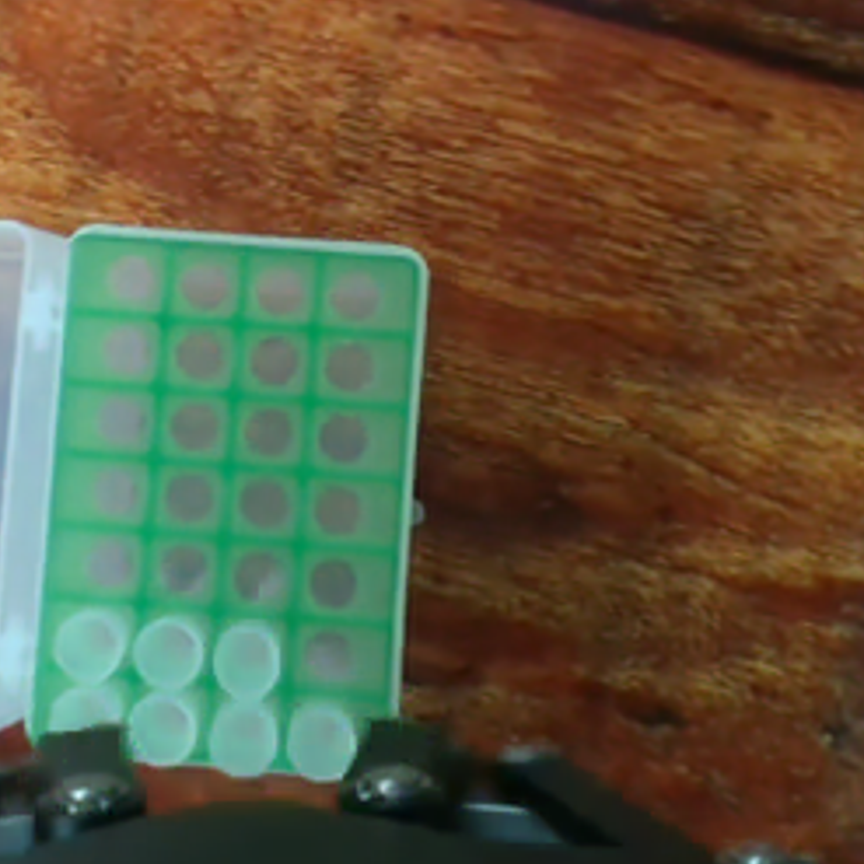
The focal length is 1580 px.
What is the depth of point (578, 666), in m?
0.50
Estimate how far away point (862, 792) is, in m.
0.50
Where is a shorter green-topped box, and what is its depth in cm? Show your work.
Pixel: (239, 393)
Opposite edges: (208, 765), (252, 238)
Size in pixels = √((252 − 208)² + (765 − 238)²) = 529 px
True size ≈ 12.1 cm
Depth = focal length × true size ÷ size in pixels = 1580 × 12.1 ÷ 529 = 36.1 cm
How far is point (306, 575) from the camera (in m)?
0.37
